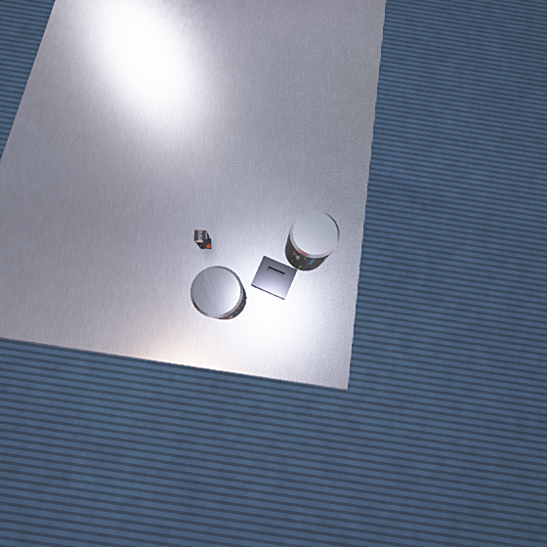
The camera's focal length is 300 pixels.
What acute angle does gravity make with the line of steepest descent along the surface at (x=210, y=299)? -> 90°
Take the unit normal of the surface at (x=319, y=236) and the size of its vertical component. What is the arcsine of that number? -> 90°
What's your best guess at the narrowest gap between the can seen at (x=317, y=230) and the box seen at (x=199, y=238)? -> 0.132 m
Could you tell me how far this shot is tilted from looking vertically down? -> 10°
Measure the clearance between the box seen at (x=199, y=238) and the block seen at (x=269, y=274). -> 0.093 m
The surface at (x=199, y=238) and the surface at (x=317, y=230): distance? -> 0.190 m
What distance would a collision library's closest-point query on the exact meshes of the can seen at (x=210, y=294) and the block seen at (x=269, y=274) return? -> 0.012 m
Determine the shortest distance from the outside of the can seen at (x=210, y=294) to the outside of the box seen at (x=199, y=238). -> 0.056 m
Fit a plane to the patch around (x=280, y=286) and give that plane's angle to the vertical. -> 90°
